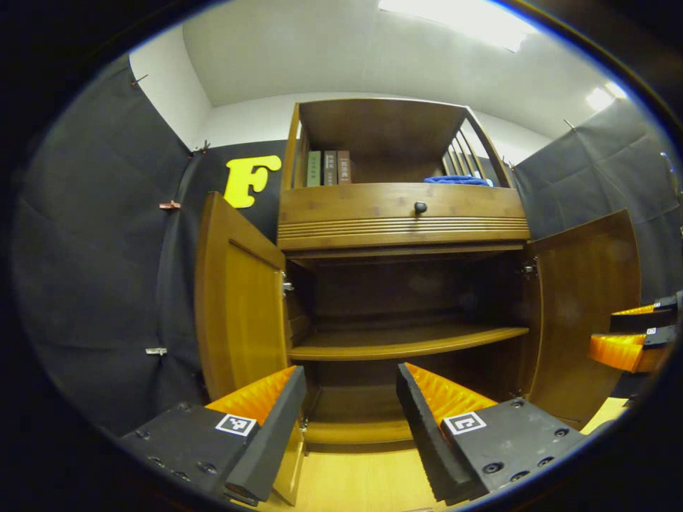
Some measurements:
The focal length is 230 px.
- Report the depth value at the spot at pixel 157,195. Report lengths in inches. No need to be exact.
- ~28 inches
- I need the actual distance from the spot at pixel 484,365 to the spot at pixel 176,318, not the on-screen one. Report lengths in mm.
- ~1140 millimeters
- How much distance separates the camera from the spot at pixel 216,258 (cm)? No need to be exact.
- ~16 centimeters
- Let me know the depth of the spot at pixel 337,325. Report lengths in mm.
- ~732 millimeters
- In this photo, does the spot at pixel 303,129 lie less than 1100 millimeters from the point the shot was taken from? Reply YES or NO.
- YES
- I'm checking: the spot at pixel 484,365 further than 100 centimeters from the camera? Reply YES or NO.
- NO
